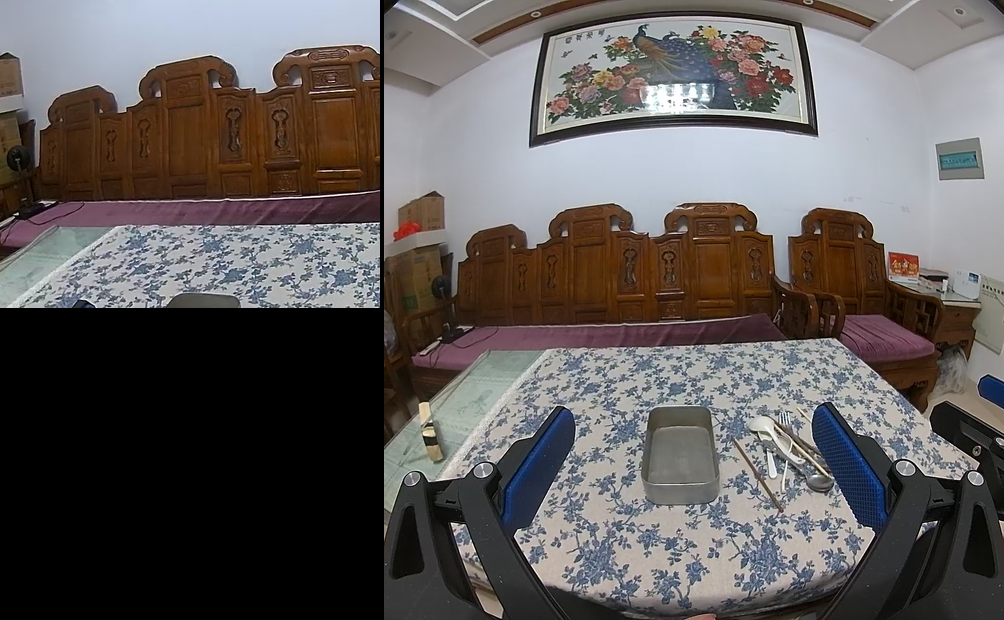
Input: How far would I have to move to get from pixel 81,6 to pixel 24,169 in a straight line? Give it in meters.
Output: 1.02 meters
Input: From the camera, how far is pixel 355,80? Give it in meters.
Output: 1.47 meters
Input: Estimate the depth separation of pixel 273,59 relative to pixel 77,290. Give it in meters.
Output: 0.87 meters
Input: 1 meter: is pixel 81,6 farther than that from the camera? Return a boolean.
Output: True
Input: Is pixel 24,169 nearer to the point the photo was taken from than pixel 23,273? Return a boolean.
Output: False
Input: Give the 3D distance separating pixel 235,213 and pixel 77,290. Give it in meters.
Output: 0.79 meters
